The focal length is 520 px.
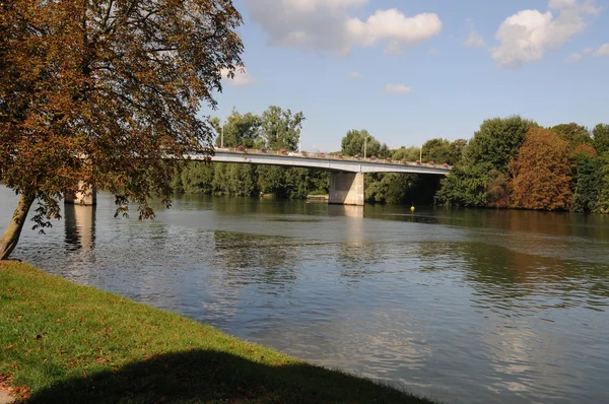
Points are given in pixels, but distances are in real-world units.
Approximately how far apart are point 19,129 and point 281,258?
20.2 m

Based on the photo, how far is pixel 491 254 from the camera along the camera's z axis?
39.0 meters

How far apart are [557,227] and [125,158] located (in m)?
61.6

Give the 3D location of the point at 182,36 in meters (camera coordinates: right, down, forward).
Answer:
(-4.37, -5.93, 18.53)

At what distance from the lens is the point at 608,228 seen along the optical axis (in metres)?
66.4

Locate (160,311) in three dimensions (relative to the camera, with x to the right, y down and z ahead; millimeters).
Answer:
(-4330, 3289, 15633)

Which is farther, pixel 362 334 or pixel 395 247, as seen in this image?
pixel 395 247

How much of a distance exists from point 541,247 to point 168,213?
48905 mm

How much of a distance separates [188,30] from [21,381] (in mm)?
14408

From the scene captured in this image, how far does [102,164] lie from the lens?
1672 centimetres

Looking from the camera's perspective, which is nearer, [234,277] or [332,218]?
[234,277]

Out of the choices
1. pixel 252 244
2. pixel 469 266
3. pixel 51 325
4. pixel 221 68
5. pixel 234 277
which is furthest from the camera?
pixel 252 244

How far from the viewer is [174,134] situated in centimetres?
1981

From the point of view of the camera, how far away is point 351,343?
15.8 m

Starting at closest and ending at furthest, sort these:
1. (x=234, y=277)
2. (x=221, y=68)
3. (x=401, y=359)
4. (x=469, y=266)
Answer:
(x=401, y=359) < (x=221, y=68) < (x=234, y=277) < (x=469, y=266)

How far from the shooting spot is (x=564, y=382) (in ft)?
44.1

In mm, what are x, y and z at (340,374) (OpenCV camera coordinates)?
(793, 3784, 11406)

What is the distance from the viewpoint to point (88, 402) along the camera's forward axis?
7.83 m

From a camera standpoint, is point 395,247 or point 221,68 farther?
point 395,247

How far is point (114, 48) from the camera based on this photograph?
1856cm

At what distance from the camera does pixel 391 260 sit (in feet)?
114

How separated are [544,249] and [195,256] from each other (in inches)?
1112

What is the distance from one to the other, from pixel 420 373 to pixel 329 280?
514 inches
